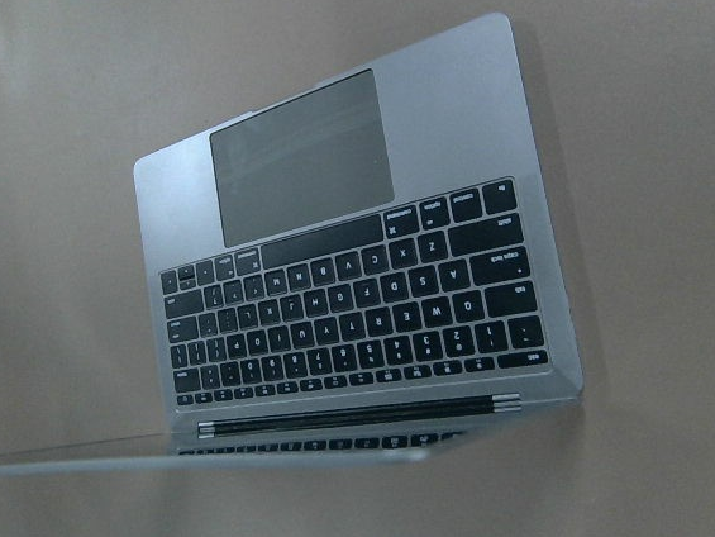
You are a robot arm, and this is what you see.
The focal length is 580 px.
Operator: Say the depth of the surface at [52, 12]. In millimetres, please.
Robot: about 528 millimetres
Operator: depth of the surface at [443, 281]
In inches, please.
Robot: about 13.2 inches
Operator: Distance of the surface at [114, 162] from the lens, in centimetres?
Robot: about 48.6 centimetres
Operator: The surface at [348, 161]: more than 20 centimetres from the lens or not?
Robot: yes
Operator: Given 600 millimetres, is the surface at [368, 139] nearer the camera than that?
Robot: yes
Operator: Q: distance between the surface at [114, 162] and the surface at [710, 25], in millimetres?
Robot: about 426 millimetres
